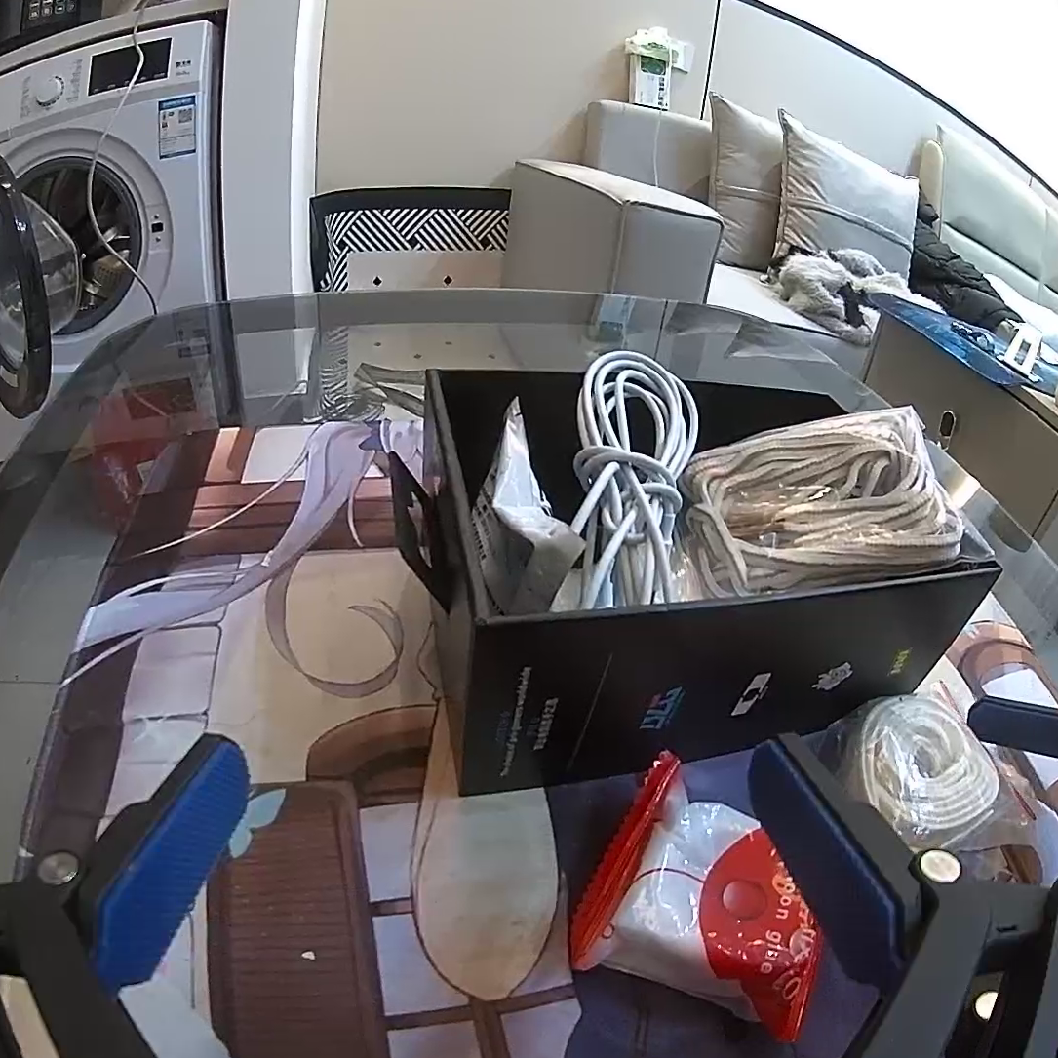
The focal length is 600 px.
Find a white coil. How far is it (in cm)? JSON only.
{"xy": [626, 517], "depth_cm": 16.4}
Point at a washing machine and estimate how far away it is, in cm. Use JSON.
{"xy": [149, 209], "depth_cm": 77.9}
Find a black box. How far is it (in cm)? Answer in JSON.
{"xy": [566, 697], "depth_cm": 13.6}
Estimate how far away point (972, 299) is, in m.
1.16
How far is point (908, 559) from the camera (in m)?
0.16
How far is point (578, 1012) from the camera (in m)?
0.12
